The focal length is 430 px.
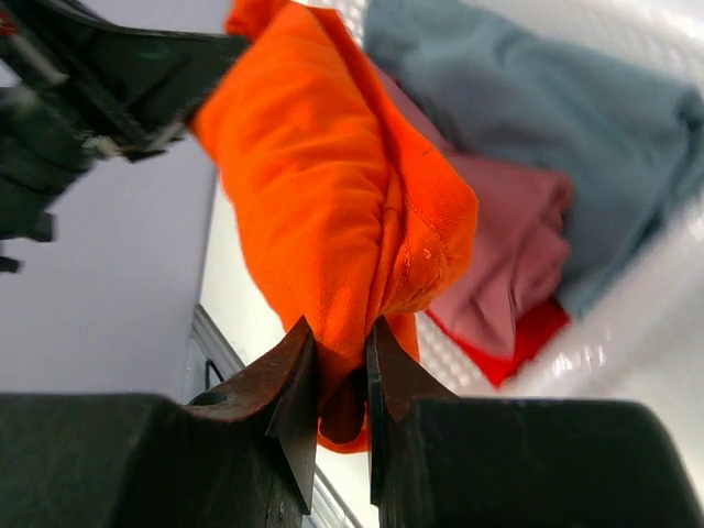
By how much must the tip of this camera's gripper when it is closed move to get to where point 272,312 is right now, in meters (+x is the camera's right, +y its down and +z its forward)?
(-0.123, 0.055, 0.474)

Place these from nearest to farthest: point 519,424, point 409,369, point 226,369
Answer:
1. point 519,424
2. point 409,369
3. point 226,369

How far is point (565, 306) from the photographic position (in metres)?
0.27

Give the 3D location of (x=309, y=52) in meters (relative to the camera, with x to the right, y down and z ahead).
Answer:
(-0.023, -0.096, 0.196)

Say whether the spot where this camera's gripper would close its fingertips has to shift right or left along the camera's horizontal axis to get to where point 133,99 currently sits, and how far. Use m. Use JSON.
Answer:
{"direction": "left", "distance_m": 0.125}

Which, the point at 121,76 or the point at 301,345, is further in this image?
the point at 121,76

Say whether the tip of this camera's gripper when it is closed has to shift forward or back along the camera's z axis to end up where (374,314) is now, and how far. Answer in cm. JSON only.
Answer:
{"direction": "back", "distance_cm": 2.5}

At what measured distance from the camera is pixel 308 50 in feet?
0.65

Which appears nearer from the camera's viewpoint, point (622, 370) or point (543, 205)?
point (543, 205)

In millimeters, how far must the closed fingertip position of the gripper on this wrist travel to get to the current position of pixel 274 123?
83

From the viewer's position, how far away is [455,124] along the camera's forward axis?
30.6 cm

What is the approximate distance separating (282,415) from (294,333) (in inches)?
1.79

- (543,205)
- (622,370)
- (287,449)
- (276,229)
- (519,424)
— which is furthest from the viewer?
(622,370)

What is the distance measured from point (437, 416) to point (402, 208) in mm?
120

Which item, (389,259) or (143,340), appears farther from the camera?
(143,340)

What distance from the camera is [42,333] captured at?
27.28 inches

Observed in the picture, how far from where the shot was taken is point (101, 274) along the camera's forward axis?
71.3cm

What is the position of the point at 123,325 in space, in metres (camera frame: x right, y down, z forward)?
(-0.427, 0.114, 0.773)

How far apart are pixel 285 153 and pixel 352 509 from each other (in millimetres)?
473

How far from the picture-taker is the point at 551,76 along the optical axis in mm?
258

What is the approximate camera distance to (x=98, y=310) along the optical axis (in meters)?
0.73

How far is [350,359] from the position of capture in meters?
0.12

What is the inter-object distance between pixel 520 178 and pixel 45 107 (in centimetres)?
26.4

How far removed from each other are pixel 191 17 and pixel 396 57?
437 millimetres

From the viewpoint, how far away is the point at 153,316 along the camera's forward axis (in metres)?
0.80

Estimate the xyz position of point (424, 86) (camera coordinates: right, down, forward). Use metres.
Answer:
(0.048, -0.135, 0.331)

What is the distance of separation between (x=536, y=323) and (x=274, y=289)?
0.19m
